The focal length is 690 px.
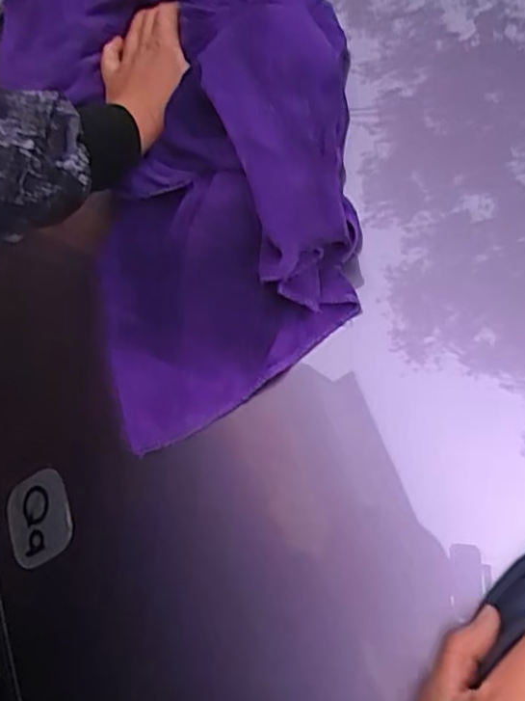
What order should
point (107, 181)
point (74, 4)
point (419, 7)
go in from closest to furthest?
point (107, 181)
point (74, 4)
point (419, 7)

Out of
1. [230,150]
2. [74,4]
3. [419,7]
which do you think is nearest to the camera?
[230,150]

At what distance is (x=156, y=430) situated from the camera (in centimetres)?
53.8

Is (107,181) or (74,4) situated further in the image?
(74,4)

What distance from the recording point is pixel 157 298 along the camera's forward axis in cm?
57.7

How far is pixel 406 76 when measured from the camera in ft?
7.377

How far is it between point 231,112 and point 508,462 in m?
1.868

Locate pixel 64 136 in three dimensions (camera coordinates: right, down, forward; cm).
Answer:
(-15.2, -16.4, 52.9)

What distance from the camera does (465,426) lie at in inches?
85.03

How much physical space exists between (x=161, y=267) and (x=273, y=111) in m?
0.158

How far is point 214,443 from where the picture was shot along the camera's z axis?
1.013m

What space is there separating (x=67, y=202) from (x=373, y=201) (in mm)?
1842

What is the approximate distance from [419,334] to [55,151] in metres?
1.840

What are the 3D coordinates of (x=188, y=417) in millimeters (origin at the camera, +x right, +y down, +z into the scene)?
(-58, 52, 538)

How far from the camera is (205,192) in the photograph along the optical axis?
1.869ft

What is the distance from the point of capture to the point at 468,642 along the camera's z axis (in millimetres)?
408

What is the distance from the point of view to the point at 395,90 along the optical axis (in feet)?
7.327

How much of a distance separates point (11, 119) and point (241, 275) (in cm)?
20.2

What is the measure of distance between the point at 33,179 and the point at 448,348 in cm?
194.9

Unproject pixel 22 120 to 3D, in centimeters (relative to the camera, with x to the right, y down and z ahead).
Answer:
(-17.0, -16.4, 49.1)

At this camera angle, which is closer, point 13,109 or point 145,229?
point 13,109

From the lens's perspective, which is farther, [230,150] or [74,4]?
[74,4]

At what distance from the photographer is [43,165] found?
50.7 centimetres
